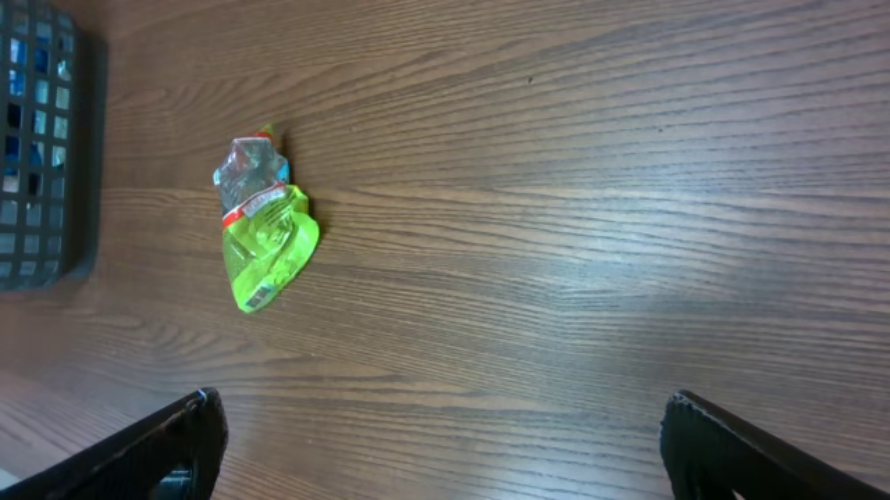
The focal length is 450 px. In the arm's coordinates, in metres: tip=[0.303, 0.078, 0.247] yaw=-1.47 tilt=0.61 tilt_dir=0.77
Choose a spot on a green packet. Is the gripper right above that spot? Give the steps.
Green packet: pixel (270, 228)
Spot straight below the gripper: (584, 307)
Error right in the picture ≈ -0.268 m
Error up in the picture ≈ 0.064 m
Picture right, in the arm's axes = (cos(yaw), sin(yaw)) = (cos(-1.47), sin(-1.47)) = (0.101, -0.995)
Picture up, in the arm's axes = (-sin(yaw), cos(yaw)) = (0.995, 0.101)
Move = error right × picture right + error up × picture up = -0.268 × (0.101, -0.995) + 0.064 × (0.995, 0.101) = (0.037, 0.273) m
Target = tip + move = (0.303, 0.078) + (0.037, 0.273) = (0.340, 0.351) m
Length of the move = √(0.037² + 0.273²) = 0.275 m
Lined up (within 0.02 m)? 0.275 ≥ 0.02, so no
